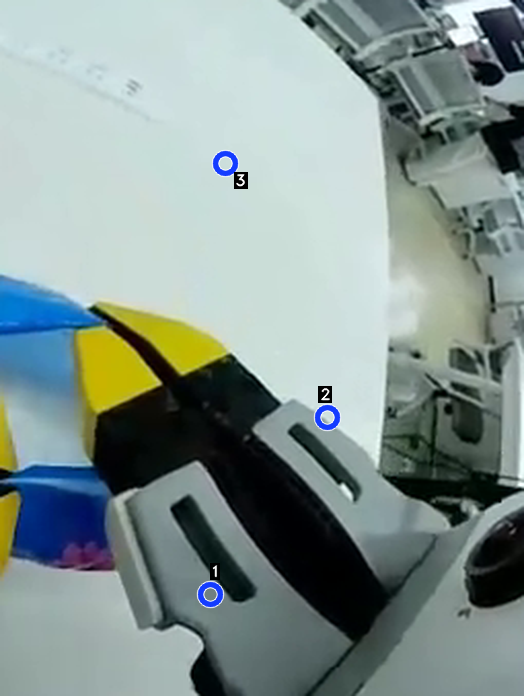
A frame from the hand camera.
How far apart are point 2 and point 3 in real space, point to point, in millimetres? Estimated: 316 mm.
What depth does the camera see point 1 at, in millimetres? Roughly 77 mm from the viewpoint.
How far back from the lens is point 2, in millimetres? Roughly 507 mm from the viewpoint.
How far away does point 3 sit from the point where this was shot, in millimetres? Around 457 mm.
